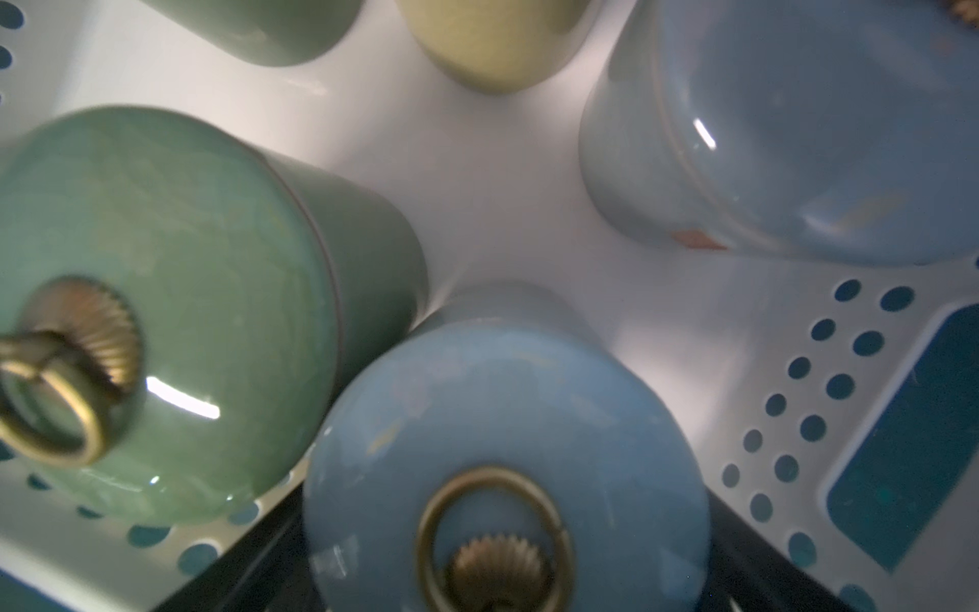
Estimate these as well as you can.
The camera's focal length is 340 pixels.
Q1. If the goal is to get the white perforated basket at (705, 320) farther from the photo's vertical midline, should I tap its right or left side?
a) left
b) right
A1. a)

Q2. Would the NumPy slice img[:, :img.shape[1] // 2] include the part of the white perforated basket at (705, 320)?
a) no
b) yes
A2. a)

